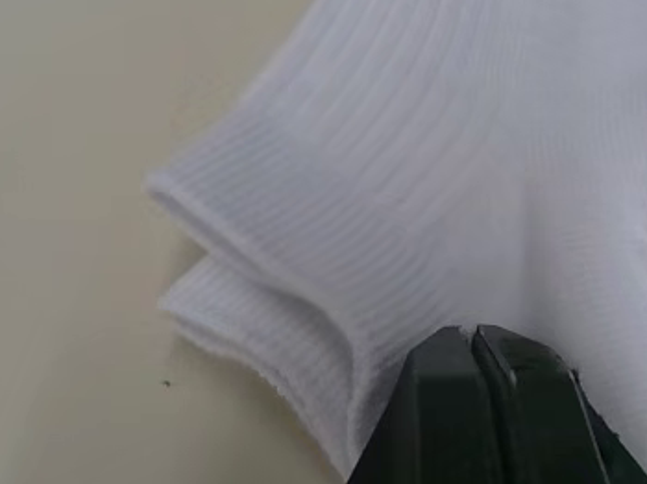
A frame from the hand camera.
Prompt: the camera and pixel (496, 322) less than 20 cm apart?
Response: Yes.

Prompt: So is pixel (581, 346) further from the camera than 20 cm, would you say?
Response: No.

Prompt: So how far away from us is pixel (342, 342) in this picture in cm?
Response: In this image, the depth of pixel (342, 342) is roughly 9.2 cm.

